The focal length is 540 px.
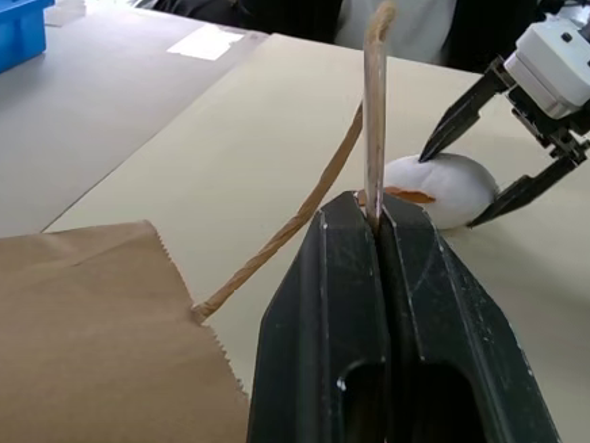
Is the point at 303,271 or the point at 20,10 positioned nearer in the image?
the point at 303,271

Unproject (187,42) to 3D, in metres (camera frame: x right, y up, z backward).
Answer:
(-0.129, 0.214, -0.631)

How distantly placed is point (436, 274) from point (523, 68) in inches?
10.48

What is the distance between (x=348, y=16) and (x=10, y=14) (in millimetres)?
554

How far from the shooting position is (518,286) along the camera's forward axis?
0.322 m

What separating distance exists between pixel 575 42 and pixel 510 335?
0.913 feet

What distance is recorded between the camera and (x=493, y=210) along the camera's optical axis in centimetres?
33.3

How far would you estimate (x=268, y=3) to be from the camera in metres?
0.895

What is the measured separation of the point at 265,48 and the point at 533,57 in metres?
0.419

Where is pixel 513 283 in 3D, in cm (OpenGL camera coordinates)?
(13.3, -3.8, -32.3)

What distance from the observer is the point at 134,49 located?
0.599 metres

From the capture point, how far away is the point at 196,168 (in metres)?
0.410

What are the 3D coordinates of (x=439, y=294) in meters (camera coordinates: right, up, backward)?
(0.018, -0.009, -0.066)

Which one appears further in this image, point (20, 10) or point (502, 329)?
point (20, 10)

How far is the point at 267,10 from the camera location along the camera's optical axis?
90.1 centimetres

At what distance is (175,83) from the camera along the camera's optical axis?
533 mm

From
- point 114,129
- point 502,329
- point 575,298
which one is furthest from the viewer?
point 114,129

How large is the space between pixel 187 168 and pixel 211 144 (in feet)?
0.135

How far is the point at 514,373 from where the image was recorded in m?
0.061

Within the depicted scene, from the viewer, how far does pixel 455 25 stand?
880 mm

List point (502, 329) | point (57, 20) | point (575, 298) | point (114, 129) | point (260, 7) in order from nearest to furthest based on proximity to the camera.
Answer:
point (502, 329) < point (575, 298) < point (114, 129) < point (57, 20) < point (260, 7)

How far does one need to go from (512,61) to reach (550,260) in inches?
5.24

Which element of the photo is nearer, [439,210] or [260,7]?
[439,210]
